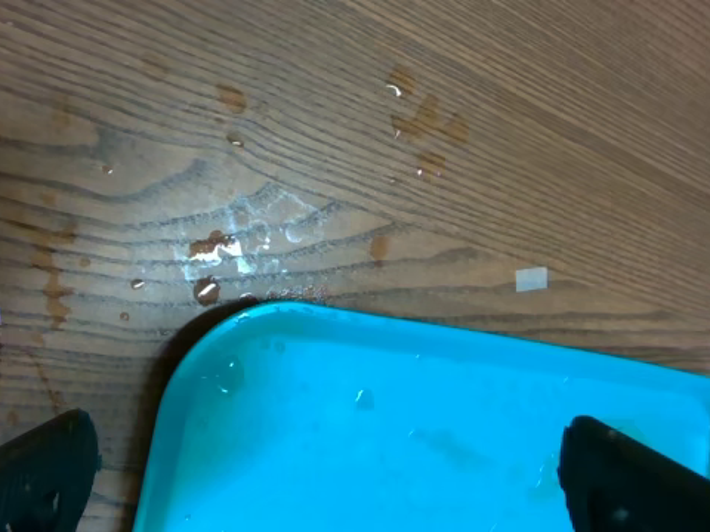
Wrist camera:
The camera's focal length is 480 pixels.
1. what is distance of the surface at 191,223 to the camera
18.5 cm.
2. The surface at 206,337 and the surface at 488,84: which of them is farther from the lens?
The surface at 488,84.
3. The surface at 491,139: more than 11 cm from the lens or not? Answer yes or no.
Yes.
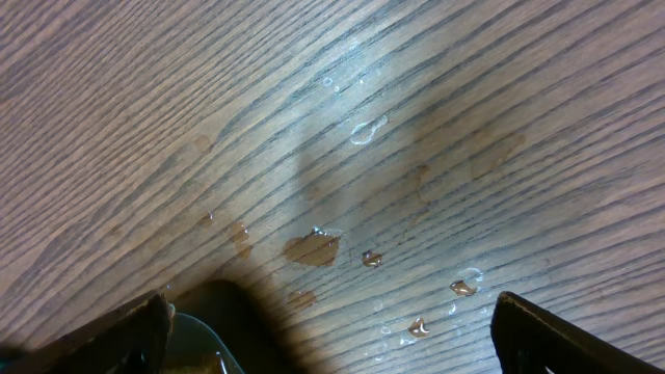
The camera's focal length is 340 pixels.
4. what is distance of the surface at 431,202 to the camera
16.8 cm.
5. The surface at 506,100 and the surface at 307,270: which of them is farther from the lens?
The surface at 307,270.
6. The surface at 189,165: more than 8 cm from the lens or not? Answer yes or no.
Yes.
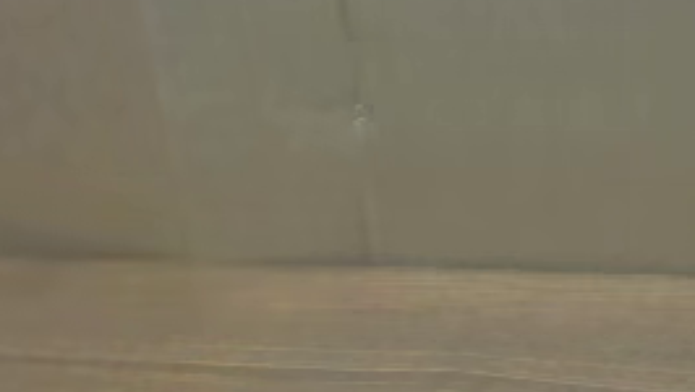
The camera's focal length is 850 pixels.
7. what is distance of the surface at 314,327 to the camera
56.1 cm.
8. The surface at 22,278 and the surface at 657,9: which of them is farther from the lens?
The surface at 22,278.
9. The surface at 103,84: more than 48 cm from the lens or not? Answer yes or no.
Yes.
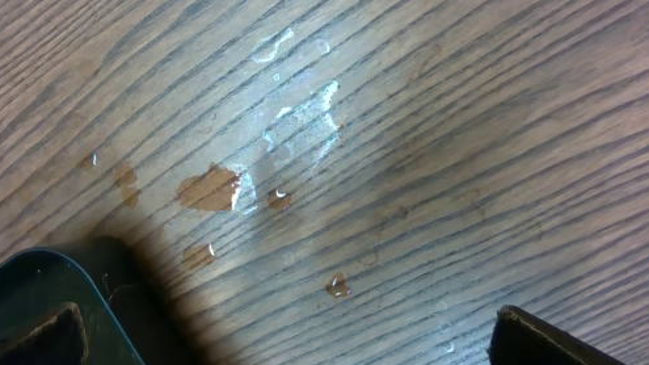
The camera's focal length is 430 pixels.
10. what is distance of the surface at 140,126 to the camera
19.3 cm.
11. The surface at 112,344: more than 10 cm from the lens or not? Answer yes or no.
Yes.
